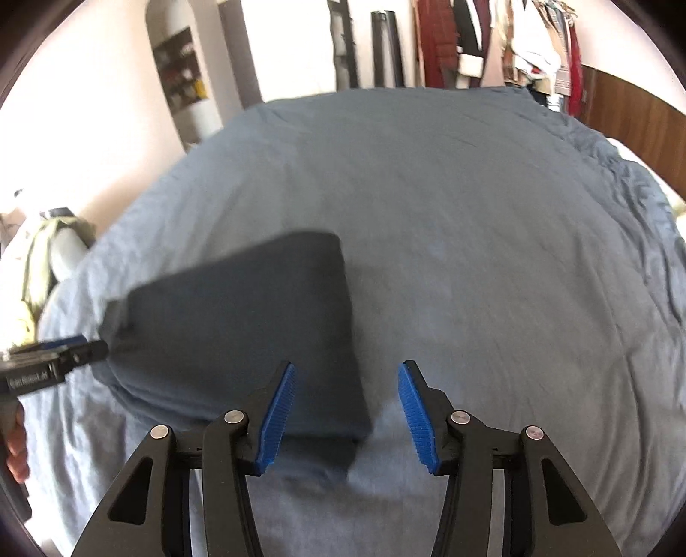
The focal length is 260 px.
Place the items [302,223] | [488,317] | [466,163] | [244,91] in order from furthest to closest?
[244,91] → [466,163] → [302,223] → [488,317]

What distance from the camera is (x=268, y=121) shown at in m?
0.759

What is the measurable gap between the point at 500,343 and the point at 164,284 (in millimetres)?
306

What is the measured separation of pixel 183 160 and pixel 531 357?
3.166ft

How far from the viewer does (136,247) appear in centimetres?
36.3

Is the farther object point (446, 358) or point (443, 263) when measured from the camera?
point (443, 263)

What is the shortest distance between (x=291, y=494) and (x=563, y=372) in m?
0.239

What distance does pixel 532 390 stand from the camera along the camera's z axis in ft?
0.542

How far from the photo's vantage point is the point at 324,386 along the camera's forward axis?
170 mm

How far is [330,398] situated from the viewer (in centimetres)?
16.7

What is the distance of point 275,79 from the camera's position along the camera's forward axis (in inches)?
51.41

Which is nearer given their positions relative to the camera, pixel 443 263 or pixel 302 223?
pixel 443 263

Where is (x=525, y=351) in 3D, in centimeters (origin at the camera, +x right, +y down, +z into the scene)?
(15.4, 5.0, 18.8)

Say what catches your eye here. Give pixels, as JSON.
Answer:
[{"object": "rail", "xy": [493, 39]}]

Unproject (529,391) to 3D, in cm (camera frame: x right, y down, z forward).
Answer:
(14.6, 7.8, 16.6)

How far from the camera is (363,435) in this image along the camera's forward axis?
16.6 centimetres

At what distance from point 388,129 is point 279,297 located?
1.782 feet

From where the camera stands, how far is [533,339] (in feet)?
0.633
